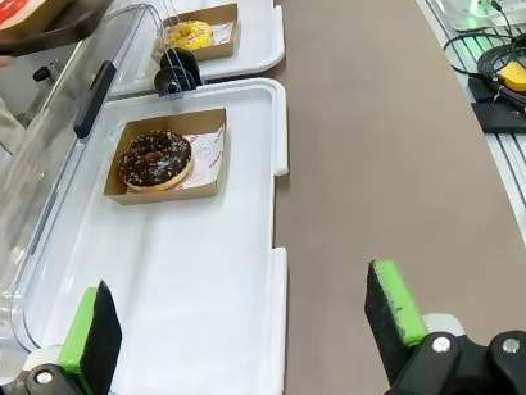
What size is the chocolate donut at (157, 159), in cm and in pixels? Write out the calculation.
Real size ≈ 9.2 cm
Opposite edges: (119, 161), (191, 161)
Apparent size = 191 − 119 = 72 px
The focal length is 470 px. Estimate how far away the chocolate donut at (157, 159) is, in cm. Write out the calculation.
Distance = focal length × real size ÷ apparent size = 470 × 9.2 ÷ 72 = 60.1 cm
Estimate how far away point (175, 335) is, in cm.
41.6
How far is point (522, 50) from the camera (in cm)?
74.7
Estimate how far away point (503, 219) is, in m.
0.402
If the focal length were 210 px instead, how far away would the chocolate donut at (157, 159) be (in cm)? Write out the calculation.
Distance = focal length × real size ÷ apparent size = 210 × 9.2 ÷ 72 = 26.8 cm
